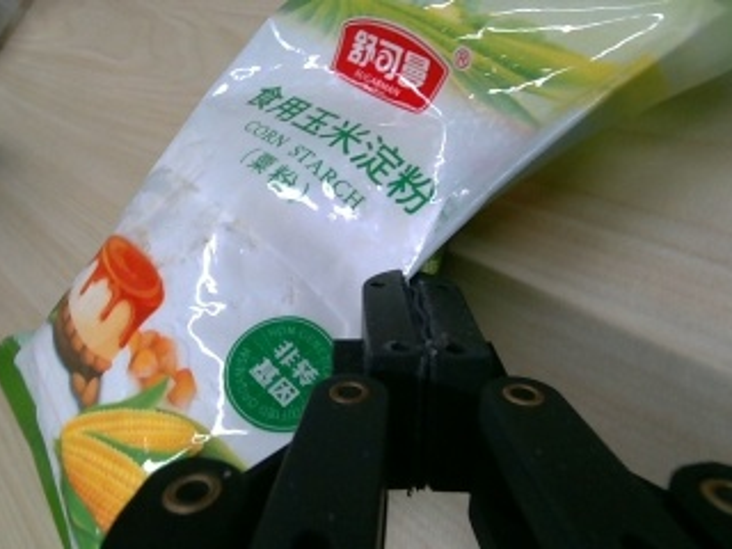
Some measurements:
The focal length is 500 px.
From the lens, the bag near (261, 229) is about 11.2 cm away.
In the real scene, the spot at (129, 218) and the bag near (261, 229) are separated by 4.2 cm, point to point.
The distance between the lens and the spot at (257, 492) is 6.1 cm.
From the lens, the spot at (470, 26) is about 11.4 cm away.
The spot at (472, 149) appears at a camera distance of 10.3 cm.
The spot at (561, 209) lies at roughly 12.5 cm from the camera.
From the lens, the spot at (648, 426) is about 10.2 cm away.
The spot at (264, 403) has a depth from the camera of 9.3 cm.
